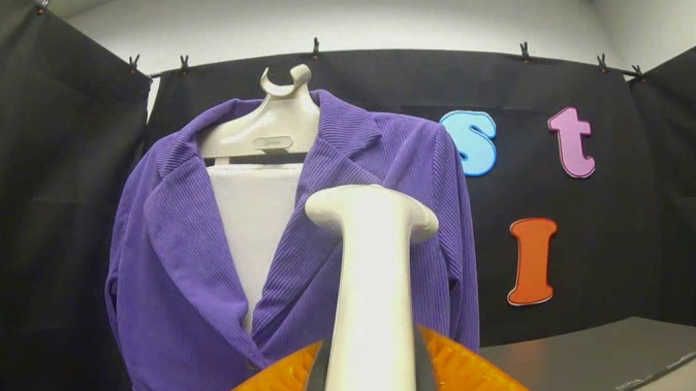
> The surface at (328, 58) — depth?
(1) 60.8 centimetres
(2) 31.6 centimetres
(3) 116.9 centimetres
3
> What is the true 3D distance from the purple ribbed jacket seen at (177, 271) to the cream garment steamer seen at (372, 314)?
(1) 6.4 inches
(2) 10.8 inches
2
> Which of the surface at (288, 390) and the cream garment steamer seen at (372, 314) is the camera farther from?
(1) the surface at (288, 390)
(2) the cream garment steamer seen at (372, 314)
2
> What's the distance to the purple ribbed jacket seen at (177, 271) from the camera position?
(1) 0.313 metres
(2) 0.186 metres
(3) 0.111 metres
1
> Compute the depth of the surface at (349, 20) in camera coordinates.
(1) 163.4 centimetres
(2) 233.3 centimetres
1
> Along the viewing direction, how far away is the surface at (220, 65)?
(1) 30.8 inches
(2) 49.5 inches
2
